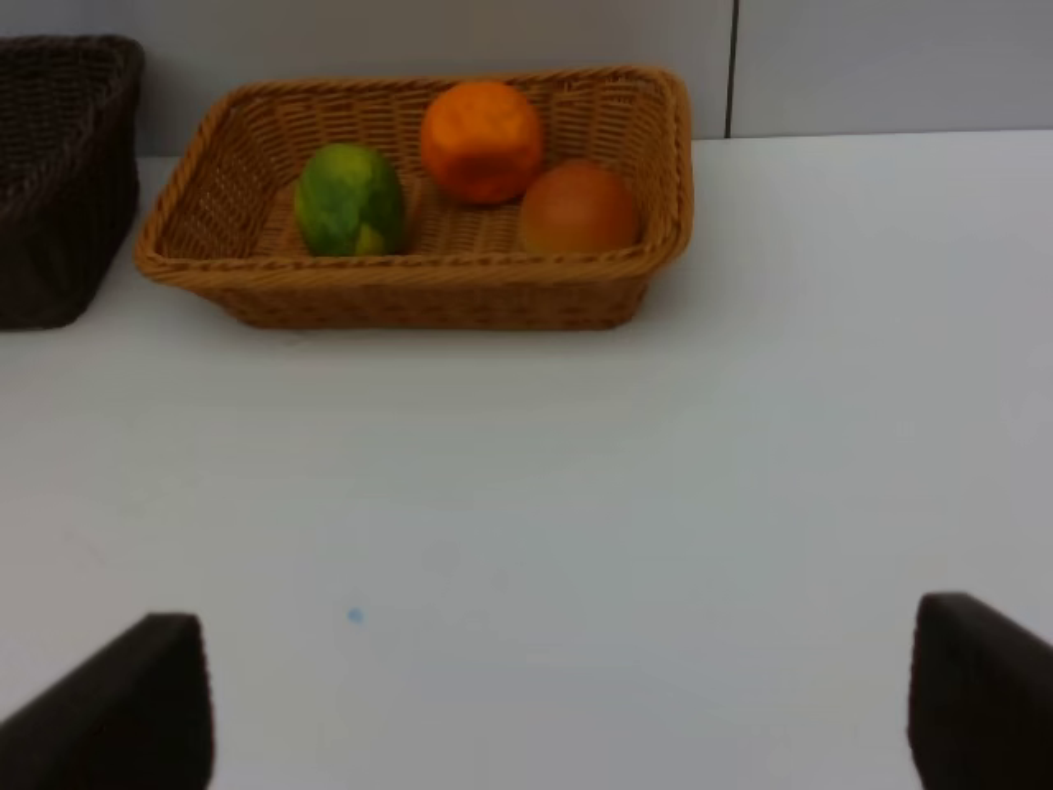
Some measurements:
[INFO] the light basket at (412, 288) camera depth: 49.4 cm
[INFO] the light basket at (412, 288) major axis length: 28.7 cm
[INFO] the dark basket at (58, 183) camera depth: 51.9 cm
